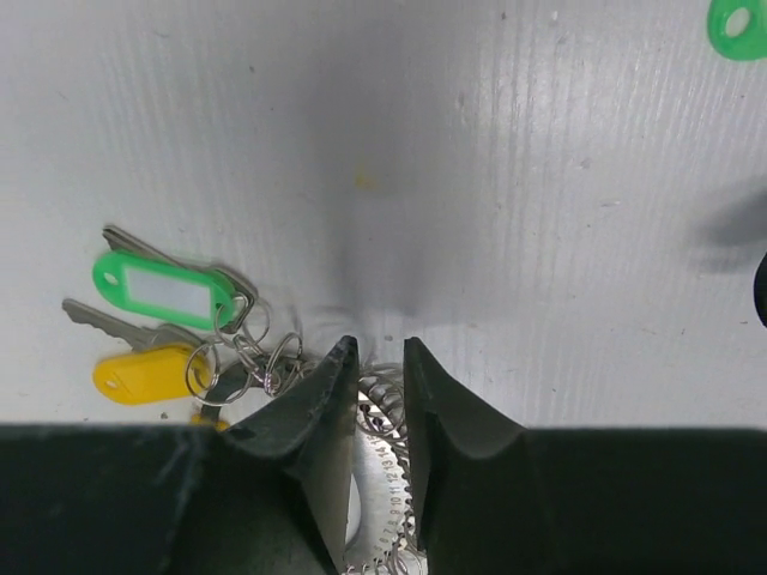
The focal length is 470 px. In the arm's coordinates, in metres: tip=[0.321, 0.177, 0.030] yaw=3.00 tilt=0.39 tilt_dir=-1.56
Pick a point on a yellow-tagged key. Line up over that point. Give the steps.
Yellow-tagged key: at (148, 376)
Where the gripper would land: (383, 325)
Gap right in the image ≈ -0.088 m
Gap up in the image ≈ -0.025 m
Image right, in the arm's axes = (cos(yaw), sin(yaw)) = (cos(3.00), sin(3.00)) = (-0.990, 0.141)
Image up, in the arm's axes = (-sin(yaw), cos(yaw)) = (-0.141, -0.990)
Move = gap right × image right + gap up × image up = -0.088 × (-0.990, 0.141) + (-0.025) × (-0.141, -0.990) = (0.091, 0.012) m
Goal = tip + move = (0.321, 0.177) + (0.091, 0.012) = (0.412, 0.189) m
Length of the move = √(0.091² + 0.012²) = 0.092 m
Already lined up (within 0.02 m)? 0.092 ≥ 0.02, so no
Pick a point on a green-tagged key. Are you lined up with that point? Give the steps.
Green-tagged key: at (152, 288)
Where the gripper would land: (383, 325)
Gap right in the image ≈ -0.079 m
Gap up in the image ≈ 0.013 m
Image right, in the arm's axes = (cos(yaw), sin(yaw)) = (cos(3.00), sin(3.00)) = (-0.990, 0.141)
Image up, in the arm's axes = (-sin(yaw), cos(yaw)) = (-0.141, -0.990)
Move = gap right × image right + gap up × image up = -0.079 × (-0.990, 0.141) + 0.013 × (-0.141, -0.990) = (0.076, -0.024) m
Goal = tip + move = (0.321, 0.177) + (0.076, -0.024) = (0.397, 0.153) m
Length of the move = √(0.076² + (-0.024)²) = 0.080 m
Lined up (within 0.02 m)? 0.080 ≥ 0.02, so no
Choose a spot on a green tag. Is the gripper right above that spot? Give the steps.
Green tag: at (736, 20)
Where the gripper would land: (383, 325)
Gap right in the image ≈ 0.085 m
Gap up in the image ≈ 0.091 m
Image right, in the arm's axes = (cos(yaw), sin(yaw)) = (cos(3.00), sin(3.00)) = (-0.990, 0.141)
Image up, in the arm's axes = (-sin(yaw), cos(yaw)) = (-0.141, -0.990)
Move = gap right × image right + gap up × image up = 0.085 × (-0.990, 0.141) + 0.091 × (-0.141, -0.990) = (-0.097, -0.078) m
Goal = tip + move = (0.321, 0.177) + (-0.097, -0.078) = (0.224, 0.099) m
Length of the move = √((-0.097)² + (-0.078)²) = 0.124 m
Lined up (within 0.02 m)? 0.124 ≥ 0.02, so no
